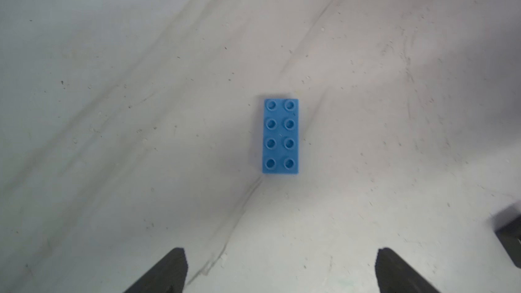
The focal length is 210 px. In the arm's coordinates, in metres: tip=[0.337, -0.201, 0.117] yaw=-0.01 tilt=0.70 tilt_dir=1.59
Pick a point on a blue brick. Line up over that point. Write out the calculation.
Blue brick: at (281, 109)
Where the gripper would land: (286, 228)
Gap right in the picture ≈ -0.004 m
Gap up in the picture ≈ 0.097 m
Picture right, in the arm's axes = (cos(yaw), sin(yaw)) = (cos(-0.01), sin(-0.01)) = (1.000, -0.010)
Picture up, in the arm's axes = (-sin(yaw), cos(yaw)) = (0.010, 1.000)
Move = gap right × picture right + gap up × picture up = -0.004 × (1.000, -0.010) + 0.097 × (0.010, 1.000) = (-0.003, 0.097) m
Goal = tip + move = (0.337, -0.201) + (-0.003, 0.097) = (0.334, -0.104) m
Distance to move = √((-0.003)² + 0.097²) = 0.097 m
Lined up to begin with (within 0.02 m)? 0.097 ≥ 0.02, so no
